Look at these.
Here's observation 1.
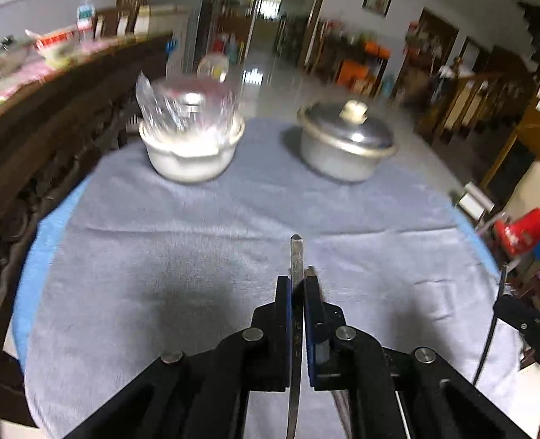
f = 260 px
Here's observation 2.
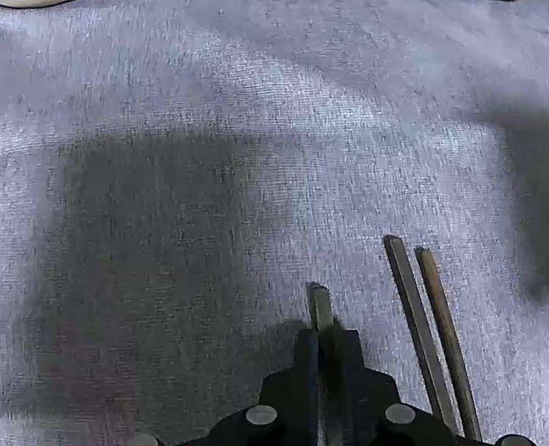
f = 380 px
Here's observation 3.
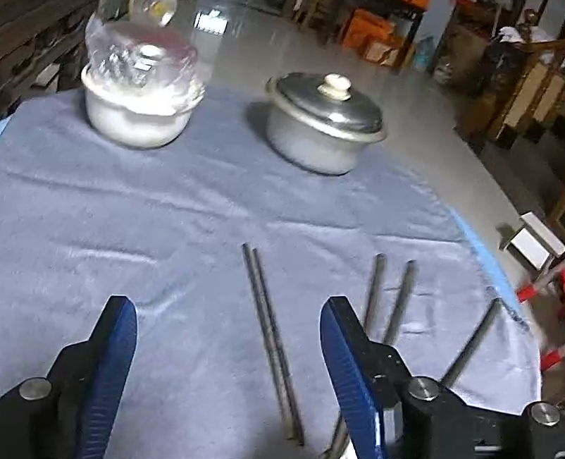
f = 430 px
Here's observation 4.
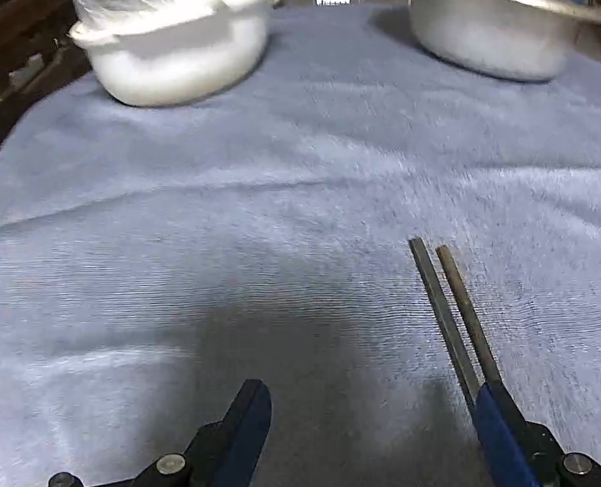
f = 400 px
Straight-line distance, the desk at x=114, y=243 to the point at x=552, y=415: twenty-three centimetres.
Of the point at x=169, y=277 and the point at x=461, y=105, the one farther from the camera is the point at x=461, y=105.
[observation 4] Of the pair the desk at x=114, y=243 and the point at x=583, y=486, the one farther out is the desk at x=114, y=243.
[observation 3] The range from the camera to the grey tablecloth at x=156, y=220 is fifty centimetres.
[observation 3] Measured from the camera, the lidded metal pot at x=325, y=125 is sixty-five centimetres away.
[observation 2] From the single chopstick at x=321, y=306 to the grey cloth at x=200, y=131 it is eight centimetres.
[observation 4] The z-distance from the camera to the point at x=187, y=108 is thirty centimetres.
